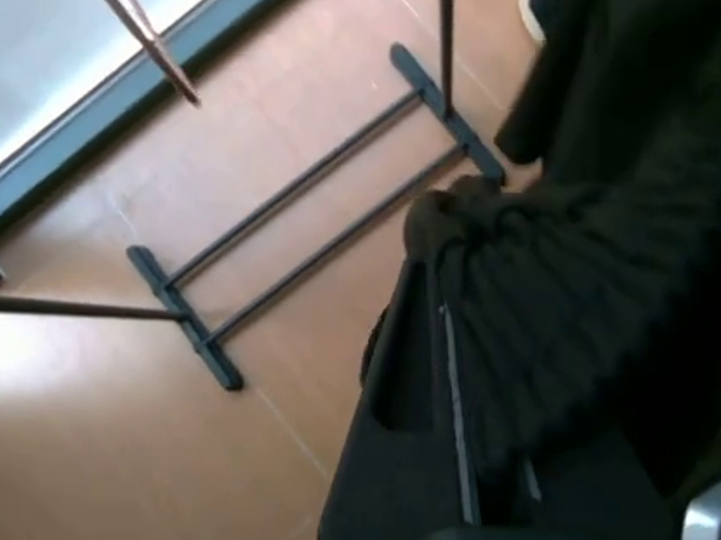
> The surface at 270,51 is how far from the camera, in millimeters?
1346 millimeters or so.
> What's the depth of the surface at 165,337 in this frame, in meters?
Looks like 1.286 meters.
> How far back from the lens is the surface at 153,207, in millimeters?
Roughly 1335 millimeters.
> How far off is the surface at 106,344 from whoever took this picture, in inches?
About 51.4 inches.
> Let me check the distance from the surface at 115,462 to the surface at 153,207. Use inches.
They're about 22.3 inches apart.
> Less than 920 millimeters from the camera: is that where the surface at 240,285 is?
No.
